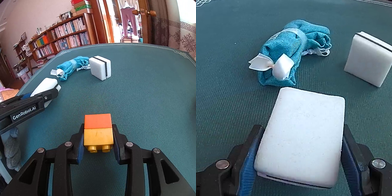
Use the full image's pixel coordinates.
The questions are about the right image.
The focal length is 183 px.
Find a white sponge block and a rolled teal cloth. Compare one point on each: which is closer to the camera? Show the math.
White sponge block: at (300, 139), depth ≈ 9.8 cm
Rolled teal cloth: at (292, 51), depth ≈ 18.1 cm
Compare the depths: 9.8 < 18.1
Closer: white sponge block
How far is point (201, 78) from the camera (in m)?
0.195
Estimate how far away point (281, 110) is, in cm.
10.9
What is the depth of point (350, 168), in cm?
8.4
